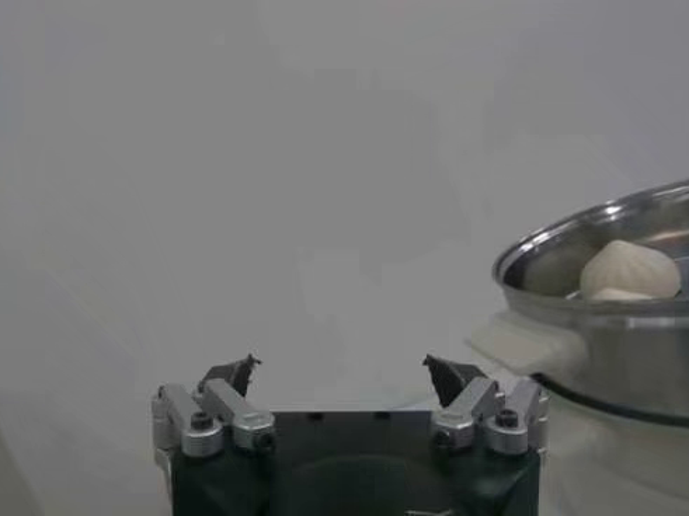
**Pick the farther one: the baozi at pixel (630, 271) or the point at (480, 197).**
The point at (480, 197)

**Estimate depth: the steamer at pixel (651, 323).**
24.8 centimetres

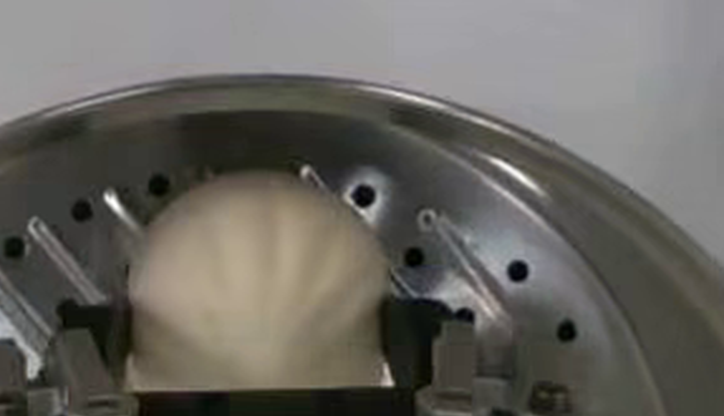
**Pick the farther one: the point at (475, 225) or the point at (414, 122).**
The point at (475, 225)

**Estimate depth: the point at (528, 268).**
27.1 centimetres

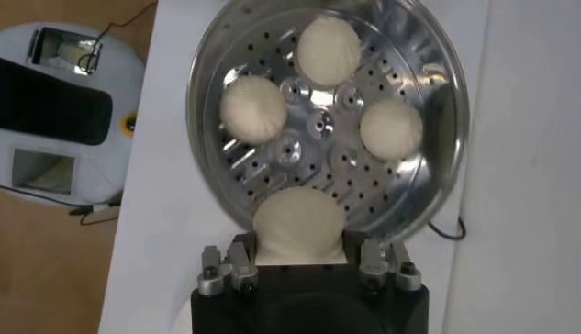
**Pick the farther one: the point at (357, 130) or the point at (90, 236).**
The point at (90, 236)

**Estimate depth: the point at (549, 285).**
56.4 centimetres

